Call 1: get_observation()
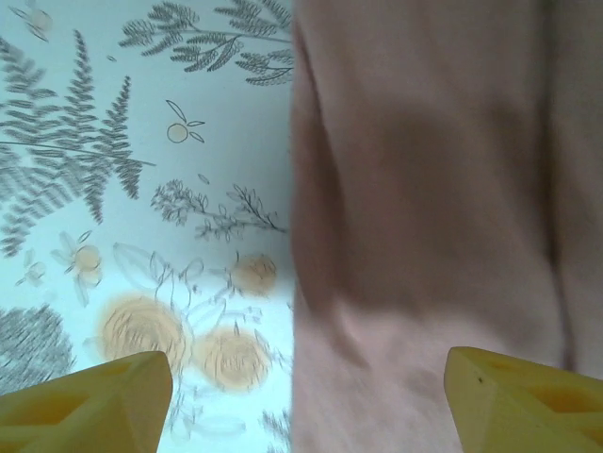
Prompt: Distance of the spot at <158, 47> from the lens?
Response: 0.147 meters

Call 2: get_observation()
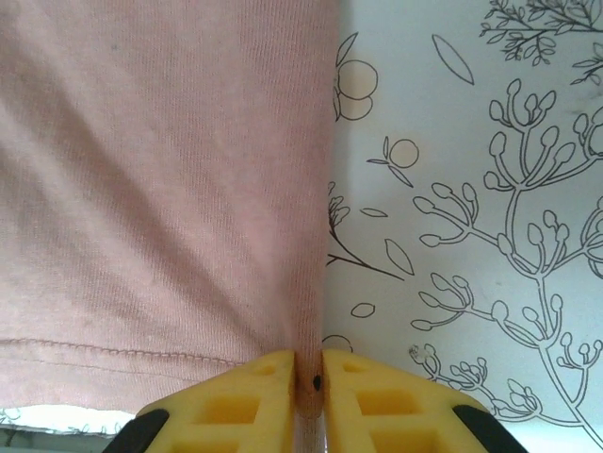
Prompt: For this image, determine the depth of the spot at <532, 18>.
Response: 0.078 meters

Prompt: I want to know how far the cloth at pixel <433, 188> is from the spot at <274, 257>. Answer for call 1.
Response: 0.069 meters

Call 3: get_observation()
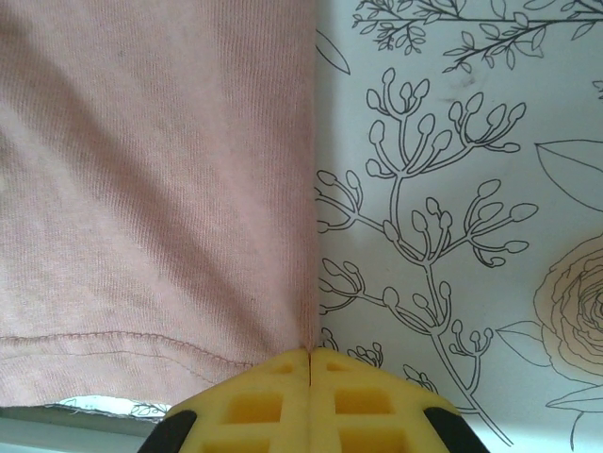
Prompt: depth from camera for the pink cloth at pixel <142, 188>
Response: 0.097 meters

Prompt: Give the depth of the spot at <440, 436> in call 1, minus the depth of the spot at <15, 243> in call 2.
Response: 0.046 meters

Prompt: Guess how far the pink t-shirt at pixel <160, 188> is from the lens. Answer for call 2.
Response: 0.096 meters

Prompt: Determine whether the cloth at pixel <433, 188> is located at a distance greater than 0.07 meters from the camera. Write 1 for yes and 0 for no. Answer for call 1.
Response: 1

